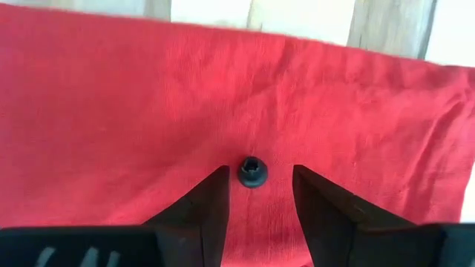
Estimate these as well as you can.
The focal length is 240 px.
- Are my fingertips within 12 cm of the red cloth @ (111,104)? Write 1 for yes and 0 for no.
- 1
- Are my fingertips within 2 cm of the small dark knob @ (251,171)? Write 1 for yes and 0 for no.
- 1
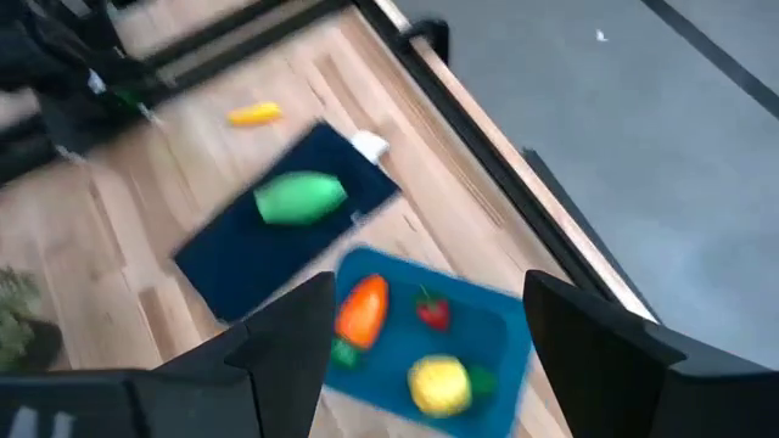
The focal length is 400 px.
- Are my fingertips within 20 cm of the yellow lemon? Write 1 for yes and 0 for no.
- 0
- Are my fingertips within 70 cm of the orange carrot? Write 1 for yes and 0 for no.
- 1
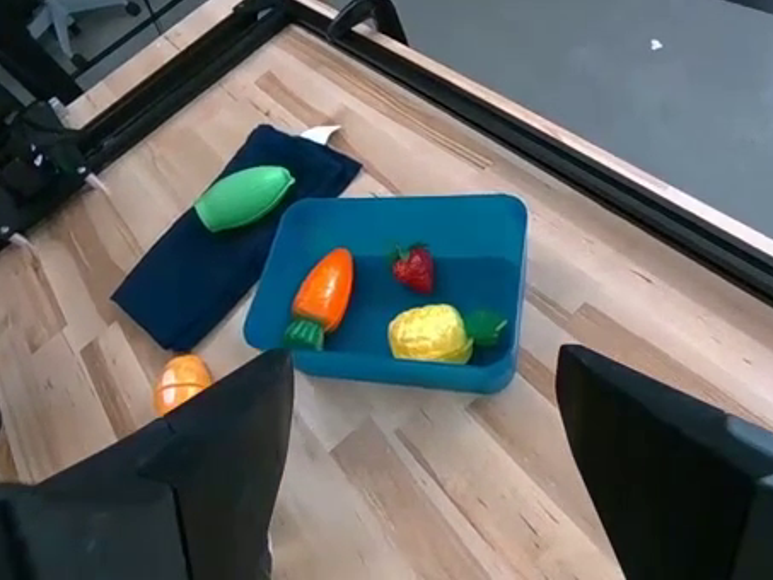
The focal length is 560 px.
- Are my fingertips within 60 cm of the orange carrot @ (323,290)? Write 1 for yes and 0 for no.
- 1
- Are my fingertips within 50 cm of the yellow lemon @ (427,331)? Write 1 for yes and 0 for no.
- 1
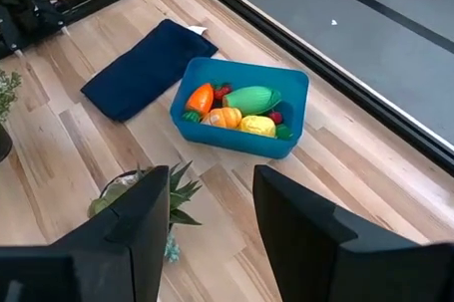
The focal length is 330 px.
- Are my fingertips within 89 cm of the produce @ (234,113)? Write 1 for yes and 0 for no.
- 1
